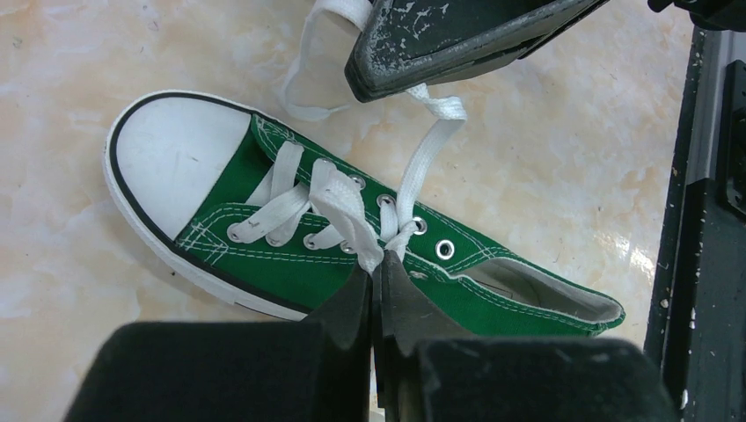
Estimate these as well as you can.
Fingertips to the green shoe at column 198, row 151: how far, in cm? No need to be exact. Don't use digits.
Ten centimetres.
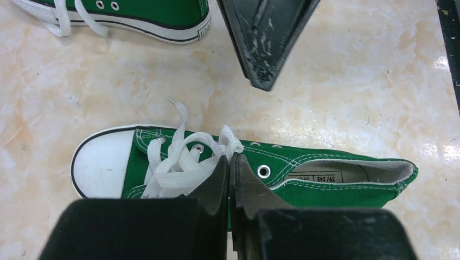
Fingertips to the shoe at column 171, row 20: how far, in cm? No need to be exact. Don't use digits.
Eighteen centimetres.
